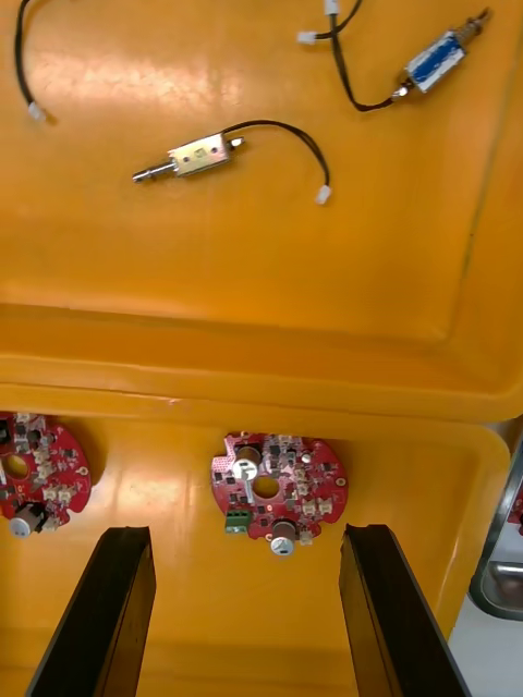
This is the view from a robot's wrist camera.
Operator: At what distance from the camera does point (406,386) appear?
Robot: 20.4 centimetres
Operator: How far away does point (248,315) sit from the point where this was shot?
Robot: 25.8 centimetres
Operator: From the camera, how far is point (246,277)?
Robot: 25.2 centimetres
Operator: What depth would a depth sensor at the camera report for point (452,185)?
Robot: 23.5 centimetres
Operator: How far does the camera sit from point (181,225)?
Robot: 24.2 centimetres
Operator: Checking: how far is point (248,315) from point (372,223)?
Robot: 8.8 centimetres
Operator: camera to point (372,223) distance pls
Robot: 24.2 centimetres
